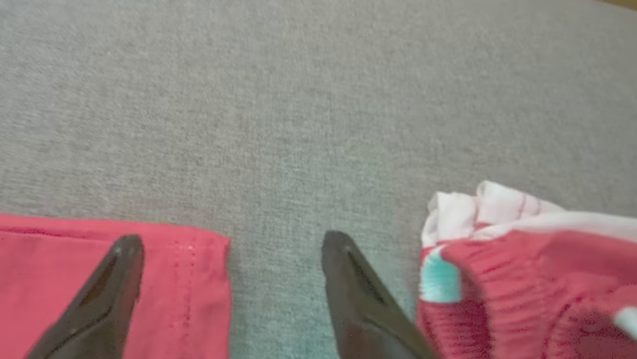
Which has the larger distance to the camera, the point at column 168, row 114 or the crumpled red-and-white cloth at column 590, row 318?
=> The point at column 168, row 114.
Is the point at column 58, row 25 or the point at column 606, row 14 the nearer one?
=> The point at column 58, row 25.
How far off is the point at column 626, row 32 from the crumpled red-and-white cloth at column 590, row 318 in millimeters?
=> About 216 mm.
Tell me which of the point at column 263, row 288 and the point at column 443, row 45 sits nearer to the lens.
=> The point at column 263, row 288.
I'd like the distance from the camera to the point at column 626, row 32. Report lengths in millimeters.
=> About 274 mm.
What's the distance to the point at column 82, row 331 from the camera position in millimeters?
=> About 69 mm.
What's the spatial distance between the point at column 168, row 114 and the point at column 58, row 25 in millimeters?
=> About 66 mm.
